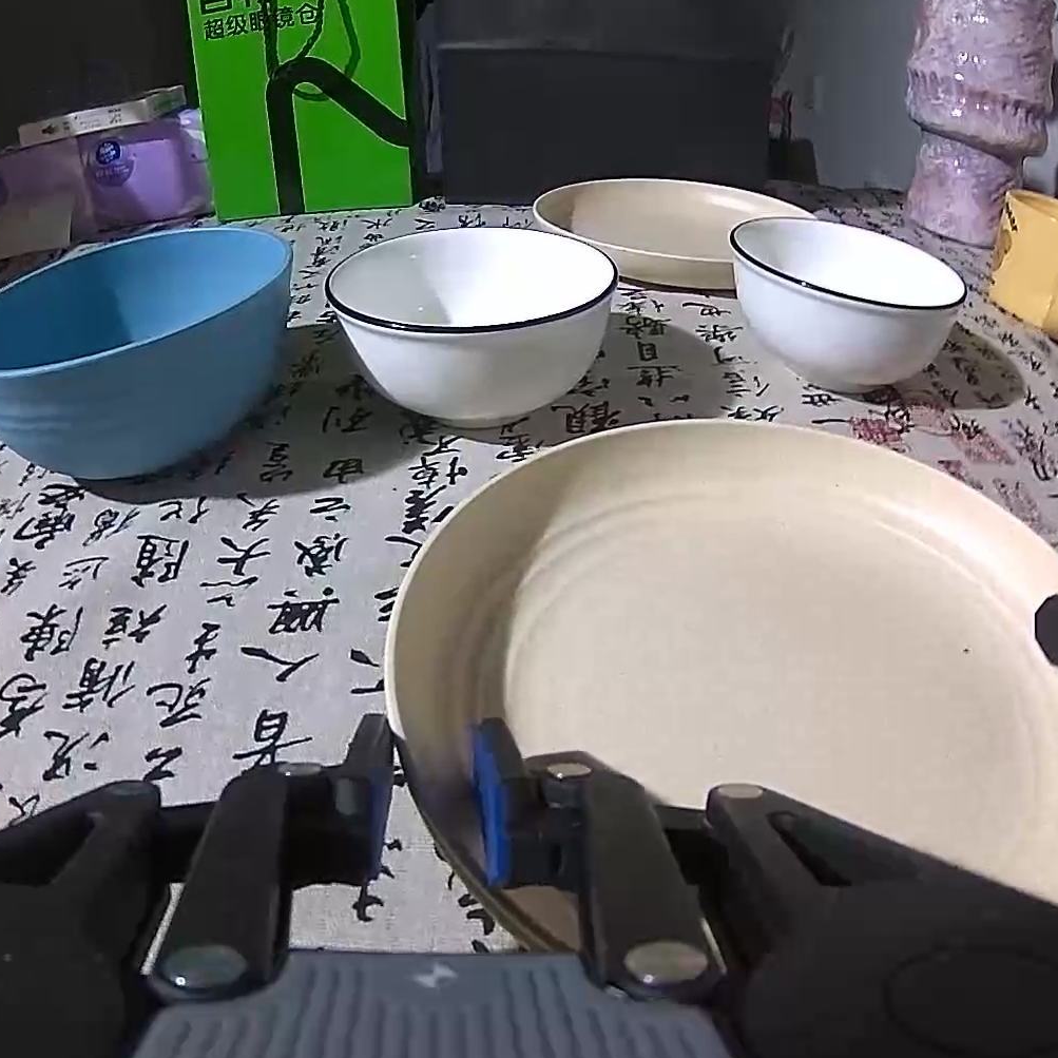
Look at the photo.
from the camera's view, the cream bowl at pixel x=462, y=294 is, relative to the pink vase, on the left.
The displacement taking the round cream plate at pixel x=696, y=603 to the pink vase at pixel x=978, y=94, expressed in the camera's left/right, up/down and forward/back, is 36 cm right, 38 cm up and 23 cm forward.
With the cream bowl at pixel x=462, y=294 as reference, camera depth of the round cream plate at pixel x=696, y=603: closer.
the on-screen vertical direction for getting the round cream plate at pixel x=696, y=603 to the cream bowl at pixel x=462, y=294 is up
